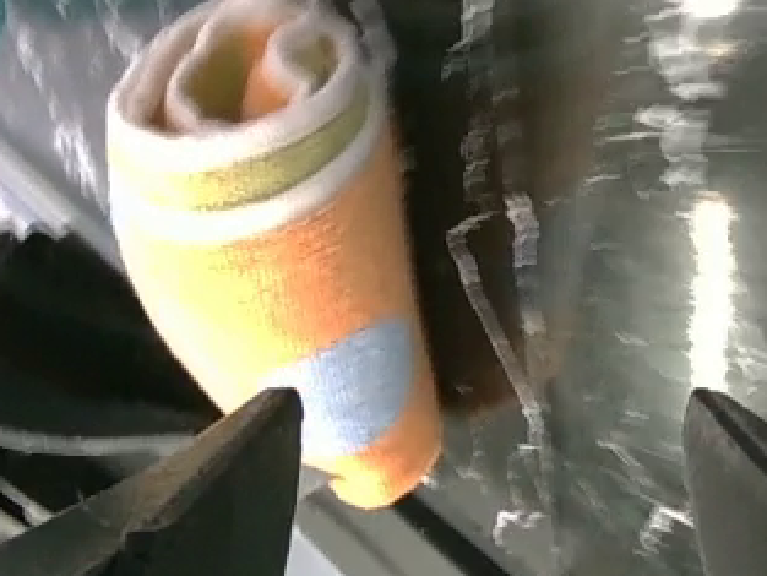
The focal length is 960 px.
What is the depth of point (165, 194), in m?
0.19
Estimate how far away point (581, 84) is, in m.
0.17
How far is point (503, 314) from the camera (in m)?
0.23
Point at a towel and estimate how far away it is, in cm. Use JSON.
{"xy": [251, 145], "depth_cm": 18.0}
